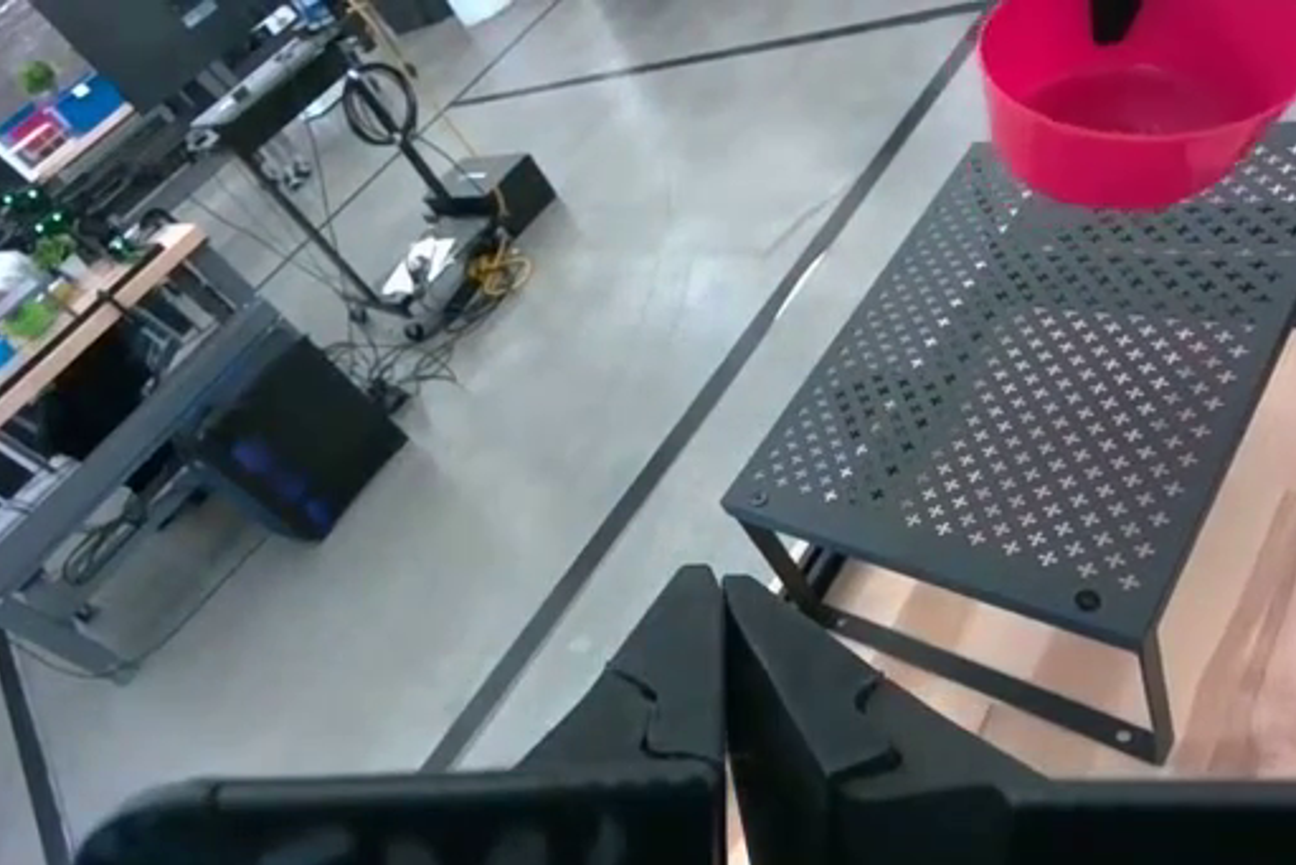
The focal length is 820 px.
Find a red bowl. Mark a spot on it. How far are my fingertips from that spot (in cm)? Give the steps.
Where the fingertips would meet: pixel (730, 607), depth ≈ 11.0 cm
Red bowl: pixel (1089, 148), depth ≈ 29.4 cm
Ahead = object depth - fingertip depth = 29.4 - 11.0 = 18.4 cm
Right of the fingertips ≈ 14.7 cm
Down from the fingertips ≈ -13.3 cm
Straight-line distance = √(ahead² + right² + down²) = √(18.4² + 14.7² + (-13.3)²) = 27.0 cm
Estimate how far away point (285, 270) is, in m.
3.651
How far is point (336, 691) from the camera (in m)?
2.058
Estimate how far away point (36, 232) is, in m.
2.537
